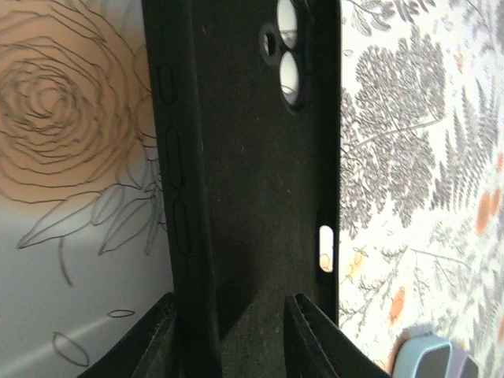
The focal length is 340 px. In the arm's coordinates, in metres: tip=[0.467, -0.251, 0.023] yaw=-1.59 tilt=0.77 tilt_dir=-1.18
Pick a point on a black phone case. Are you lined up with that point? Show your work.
Black phone case: pixel (248, 146)
Going straight down, the gripper lands at: (229, 307)
Offset right in the image: about 0.010 m
Offset up in the image: about 0.045 m
Image right, in the arm's axes = (cos(yaw), sin(yaw)) = (cos(-1.59), sin(-1.59)) = (-0.019, -1.000)
Image up, in the arm's axes = (-sin(yaw), cos(yaw)) = (1.000, -0.019)
Move = offset right * image right + offset up * image up = 0.010 * (-0.019, -1.000) + 0.045 * (1.000, -0.019) = (0.045, -0.011) m
Goal = tip + move = (0.467, -0.251) + (0.045, -0.011) = (0.512, -0.262) m
Length of the move = sqrt(0.045^2 + (-0.011)^2) = 0.046 m
Lined up (within 0.02 m)? 0.046 >= 0.02, so no
